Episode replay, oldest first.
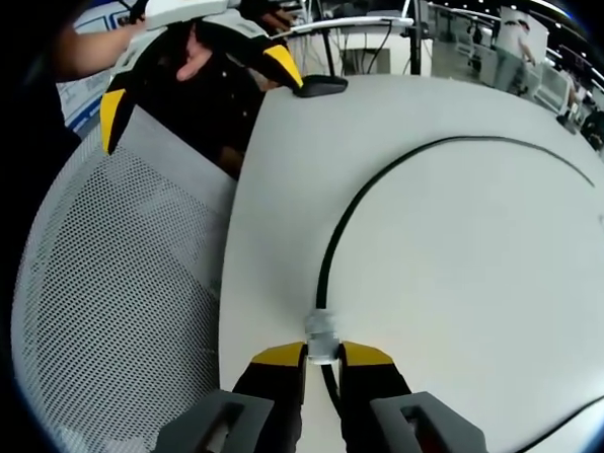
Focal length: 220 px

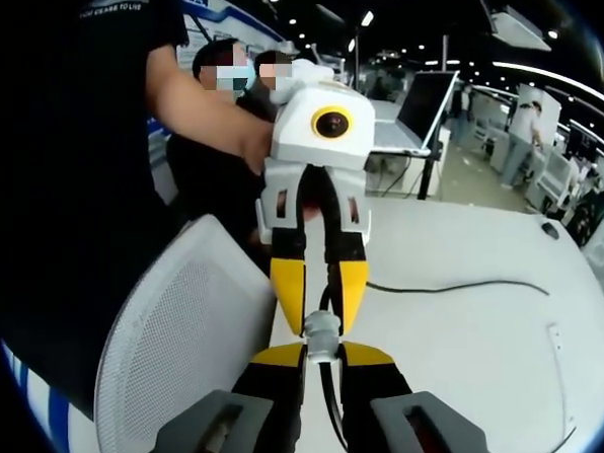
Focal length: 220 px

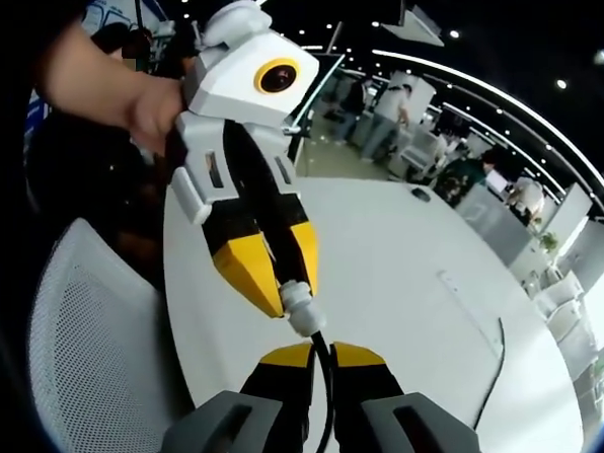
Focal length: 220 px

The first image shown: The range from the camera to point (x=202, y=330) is 17.0 centimeters.
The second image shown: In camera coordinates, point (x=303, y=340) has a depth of 28.5 centimeters.
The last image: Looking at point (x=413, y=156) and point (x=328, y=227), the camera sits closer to point (x=328, y=227).
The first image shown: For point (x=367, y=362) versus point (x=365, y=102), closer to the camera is point (x=367, y=362).
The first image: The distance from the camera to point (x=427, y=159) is 19.5 centimeters.
